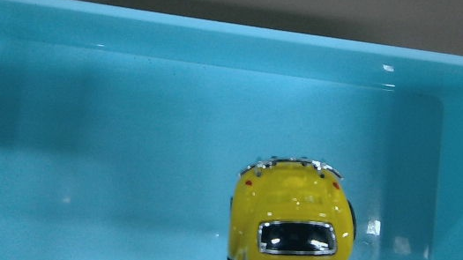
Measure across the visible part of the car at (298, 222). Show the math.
True size ≈ 4.1 cm
Edges: (230, 222), (354, 222)
Size in the image = 354 - 230 = 124 px
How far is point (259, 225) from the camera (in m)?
0.124
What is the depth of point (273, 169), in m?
0.139
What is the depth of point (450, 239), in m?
0.254
